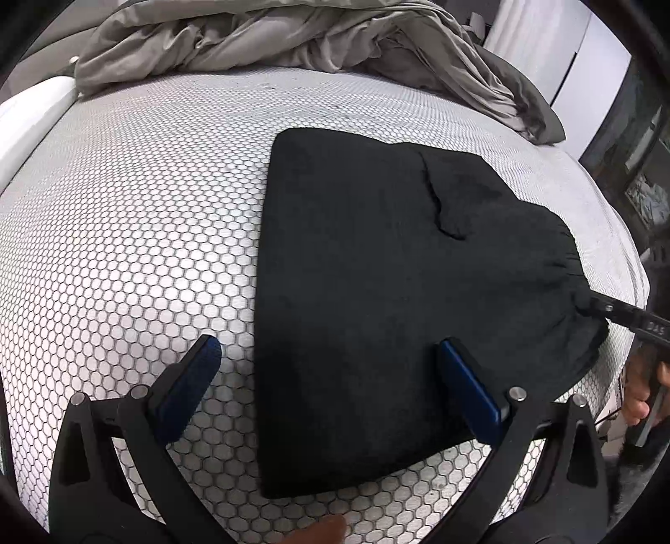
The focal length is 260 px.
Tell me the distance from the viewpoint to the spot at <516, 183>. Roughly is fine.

Approximately 41 centimeters.

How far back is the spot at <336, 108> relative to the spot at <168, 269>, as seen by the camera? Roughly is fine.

Approximately 24 centimeters.

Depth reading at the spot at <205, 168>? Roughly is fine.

Approximately 24 centimeters.

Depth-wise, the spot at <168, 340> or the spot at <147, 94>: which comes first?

The spot at <168, 340>.

